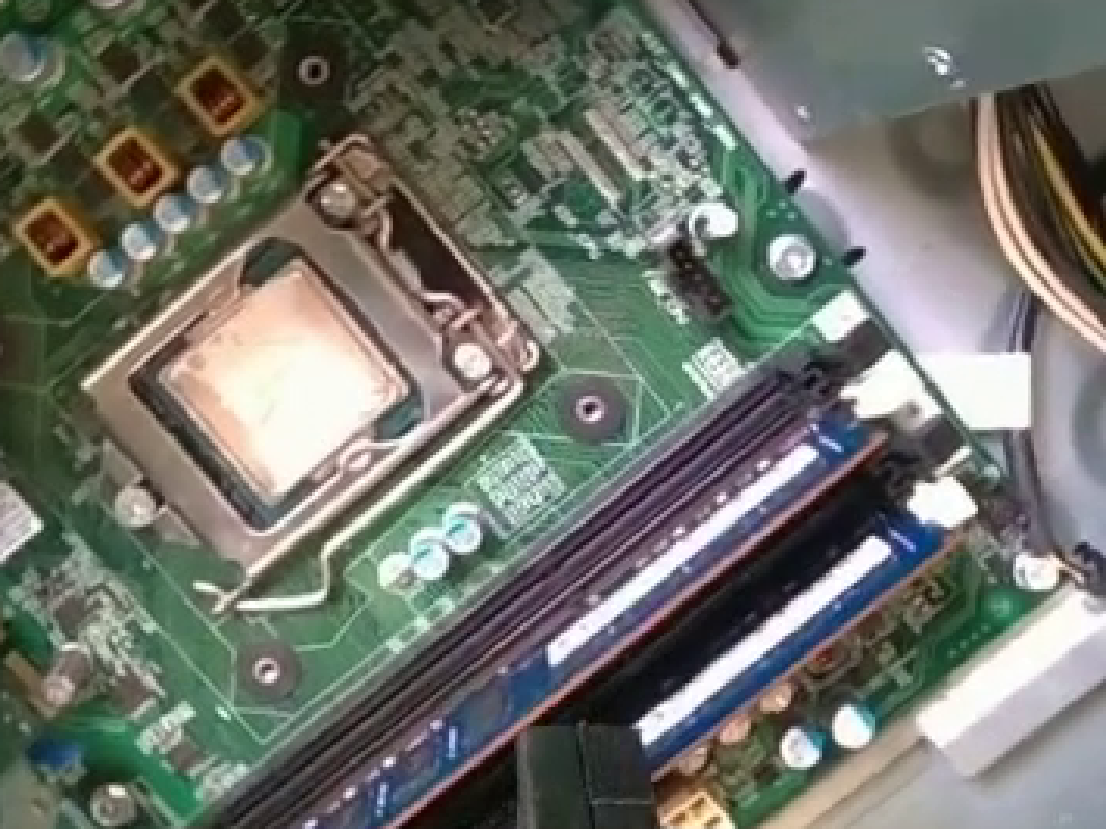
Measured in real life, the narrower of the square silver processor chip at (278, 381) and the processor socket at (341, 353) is the square silver processor chip.
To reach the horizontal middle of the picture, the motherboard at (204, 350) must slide right.
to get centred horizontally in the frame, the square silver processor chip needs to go right.
